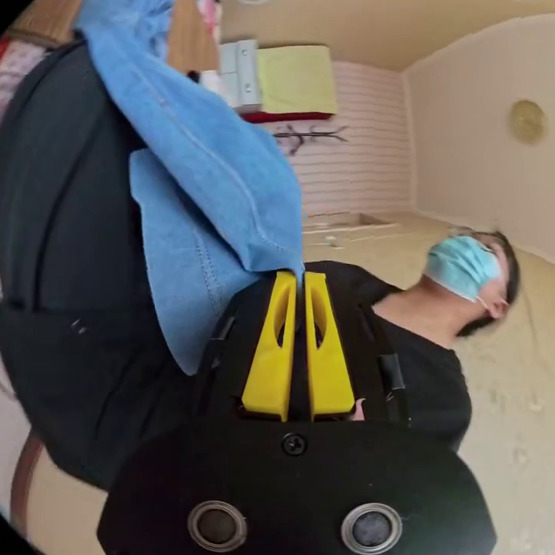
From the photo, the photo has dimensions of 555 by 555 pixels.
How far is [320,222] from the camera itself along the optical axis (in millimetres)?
3532

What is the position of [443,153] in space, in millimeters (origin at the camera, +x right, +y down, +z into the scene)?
(2509, -1967, 2370)

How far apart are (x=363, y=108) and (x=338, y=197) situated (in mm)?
1646

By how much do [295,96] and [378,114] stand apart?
154.6 cm

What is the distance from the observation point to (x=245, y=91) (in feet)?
6.96

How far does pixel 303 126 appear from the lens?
111.85 inches

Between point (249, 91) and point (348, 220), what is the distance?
2.54 m

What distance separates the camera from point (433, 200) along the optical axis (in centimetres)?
290.6

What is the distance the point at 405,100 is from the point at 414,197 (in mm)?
1912

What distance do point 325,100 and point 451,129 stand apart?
193.2cm

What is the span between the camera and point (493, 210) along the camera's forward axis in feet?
5.84

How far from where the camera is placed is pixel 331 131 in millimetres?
2904

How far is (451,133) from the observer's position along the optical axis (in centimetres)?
205.3

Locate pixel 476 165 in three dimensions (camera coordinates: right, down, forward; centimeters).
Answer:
(260.5, -154.1, 185.1)

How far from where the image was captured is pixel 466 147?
6.236 ft

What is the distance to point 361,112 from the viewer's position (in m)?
2.76

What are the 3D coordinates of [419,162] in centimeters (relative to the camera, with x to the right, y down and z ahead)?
(248.7, -210.9, 299.2)

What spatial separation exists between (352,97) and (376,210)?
80.38 inches
